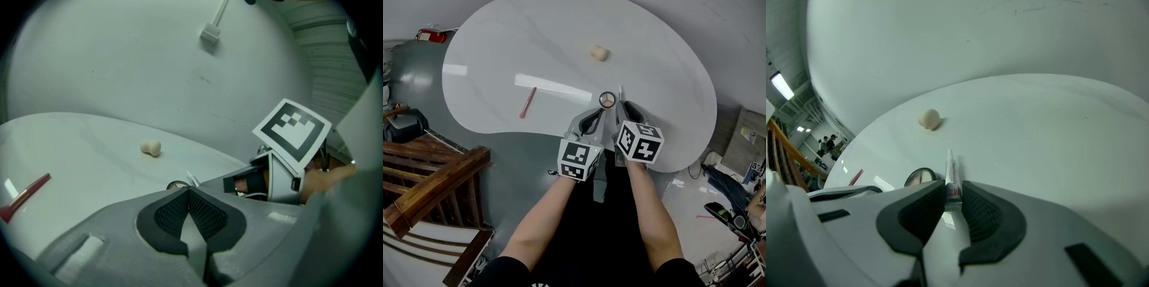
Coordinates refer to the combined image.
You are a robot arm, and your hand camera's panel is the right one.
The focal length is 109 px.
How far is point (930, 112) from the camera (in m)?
0.212
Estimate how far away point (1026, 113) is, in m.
0.157
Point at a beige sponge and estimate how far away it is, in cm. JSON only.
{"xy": [930, 118], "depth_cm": 21.2}
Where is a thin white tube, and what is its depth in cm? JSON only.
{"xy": [953, 176], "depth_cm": 11.5}
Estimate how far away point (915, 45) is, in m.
0.345
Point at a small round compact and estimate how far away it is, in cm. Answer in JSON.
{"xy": [919, 178], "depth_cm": 13.0}
